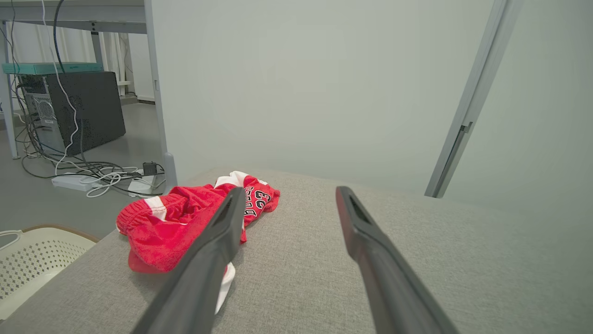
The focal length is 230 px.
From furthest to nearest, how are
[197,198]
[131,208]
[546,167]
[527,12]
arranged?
1. [546,167]
2. [527,12]
3. [197,198]
4. [131,208]

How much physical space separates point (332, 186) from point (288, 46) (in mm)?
456

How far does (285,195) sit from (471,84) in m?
0.63

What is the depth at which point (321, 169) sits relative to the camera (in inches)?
31.88

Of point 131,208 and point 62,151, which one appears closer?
point 131,208

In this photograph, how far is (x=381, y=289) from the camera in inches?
2.37

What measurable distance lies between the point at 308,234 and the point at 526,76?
2.517 feet

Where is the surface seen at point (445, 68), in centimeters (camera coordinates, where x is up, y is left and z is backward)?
(26.1, -42.3, -63.5)

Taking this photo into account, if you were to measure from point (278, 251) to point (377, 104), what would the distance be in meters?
0.57

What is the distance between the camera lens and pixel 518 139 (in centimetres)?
66.9

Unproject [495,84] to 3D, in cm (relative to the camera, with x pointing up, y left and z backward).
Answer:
(21.8, -56.9, -63.2)

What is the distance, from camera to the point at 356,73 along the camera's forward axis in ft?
2.23

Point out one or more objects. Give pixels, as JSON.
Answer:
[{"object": "garment", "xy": [185, 222]}]

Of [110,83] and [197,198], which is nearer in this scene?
[197,198]

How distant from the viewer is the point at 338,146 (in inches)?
30.31

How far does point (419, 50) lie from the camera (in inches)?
24.82

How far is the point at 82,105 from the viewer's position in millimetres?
1347

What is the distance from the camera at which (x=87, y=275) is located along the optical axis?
248mm
